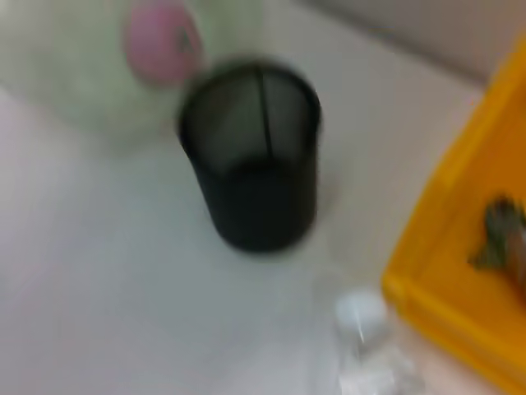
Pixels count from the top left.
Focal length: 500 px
how wide the trash can at pixel column 251, row 118 is in mm?
approx. 75 mm
Before I go further, how long is the trash can at pixel column 251, row 118 in mm?
approx. 128 mm
Tell me the distance between the camera and the trash can at pixel column 251, row 118. (in mm)
approx. 344 mm
